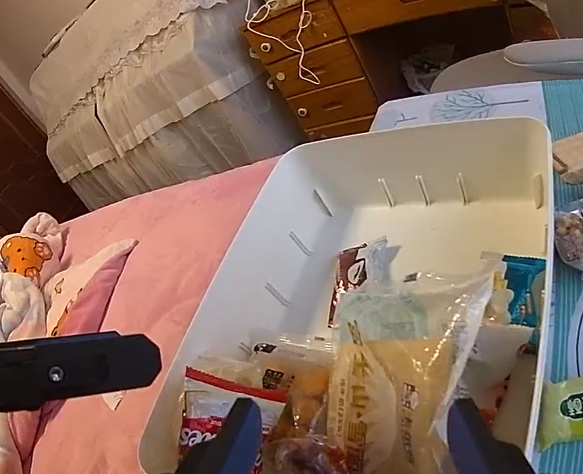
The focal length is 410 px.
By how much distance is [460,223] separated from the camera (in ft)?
1.11

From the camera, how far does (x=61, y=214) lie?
2.92 meters

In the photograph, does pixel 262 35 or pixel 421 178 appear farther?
pixel 262 35

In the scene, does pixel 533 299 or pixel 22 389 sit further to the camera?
pixel 533 299

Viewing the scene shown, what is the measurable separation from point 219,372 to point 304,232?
191 millimetres

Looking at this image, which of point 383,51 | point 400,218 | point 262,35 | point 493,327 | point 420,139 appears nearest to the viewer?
point 493,327

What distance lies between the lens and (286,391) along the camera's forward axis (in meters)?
0.26

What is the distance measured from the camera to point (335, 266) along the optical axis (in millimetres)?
386

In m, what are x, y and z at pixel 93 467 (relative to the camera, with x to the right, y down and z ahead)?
(-0.385, 0.395, 0.589)

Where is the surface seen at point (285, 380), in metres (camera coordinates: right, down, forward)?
(-0.005, 0.100, 0.271)

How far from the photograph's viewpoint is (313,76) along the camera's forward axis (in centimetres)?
132.7

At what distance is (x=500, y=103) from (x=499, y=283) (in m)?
0.29

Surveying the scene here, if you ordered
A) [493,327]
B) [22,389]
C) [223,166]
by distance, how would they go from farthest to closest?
[223,166] > [493,327] > [22,389]

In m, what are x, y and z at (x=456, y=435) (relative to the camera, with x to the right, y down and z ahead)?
(0.045, 0.054, 0.095)

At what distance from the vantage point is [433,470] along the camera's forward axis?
16.0cm

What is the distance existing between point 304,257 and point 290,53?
1.09 meters

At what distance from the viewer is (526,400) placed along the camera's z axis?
0.674 feet

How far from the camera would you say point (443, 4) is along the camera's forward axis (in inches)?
37.91

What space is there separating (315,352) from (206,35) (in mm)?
1349

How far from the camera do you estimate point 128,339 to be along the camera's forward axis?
128mm

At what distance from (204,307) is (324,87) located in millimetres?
1209

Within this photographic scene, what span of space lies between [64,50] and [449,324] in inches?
89.76

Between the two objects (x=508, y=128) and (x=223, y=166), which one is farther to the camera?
(x=223, y=166)
